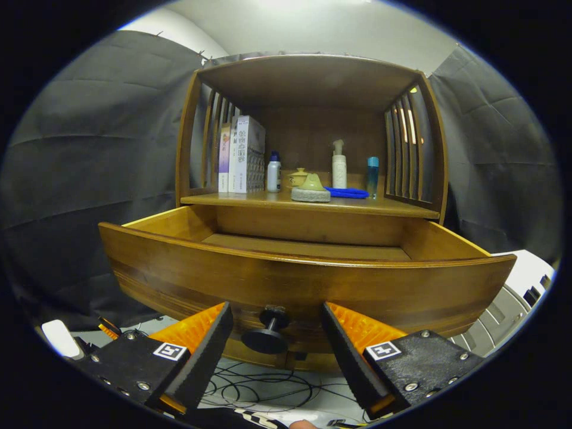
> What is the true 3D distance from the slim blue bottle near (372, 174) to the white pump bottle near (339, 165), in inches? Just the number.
4.2
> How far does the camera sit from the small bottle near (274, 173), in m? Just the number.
0.555
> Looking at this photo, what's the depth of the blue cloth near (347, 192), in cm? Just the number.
49.7
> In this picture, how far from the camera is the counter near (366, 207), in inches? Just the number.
12.8
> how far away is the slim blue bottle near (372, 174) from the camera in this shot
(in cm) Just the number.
54.7
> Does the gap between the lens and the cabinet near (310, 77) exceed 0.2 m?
Yes.
